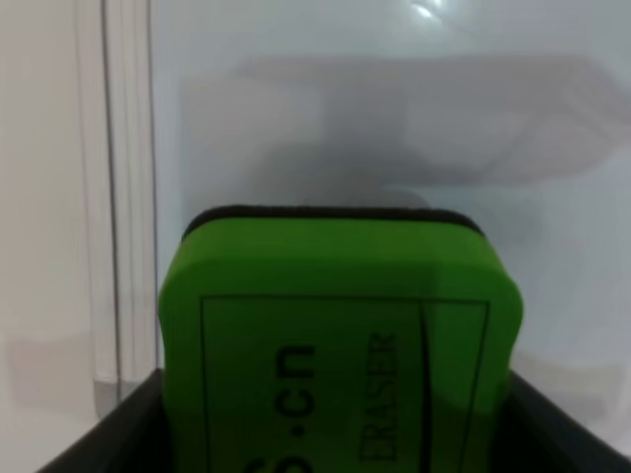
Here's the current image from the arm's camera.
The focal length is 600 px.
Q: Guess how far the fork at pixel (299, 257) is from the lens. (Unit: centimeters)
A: Not visible
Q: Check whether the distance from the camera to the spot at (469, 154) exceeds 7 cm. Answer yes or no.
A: Yes
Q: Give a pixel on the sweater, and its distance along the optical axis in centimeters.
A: No sweater in this image
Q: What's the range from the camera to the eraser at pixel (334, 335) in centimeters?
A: 9.0 cm
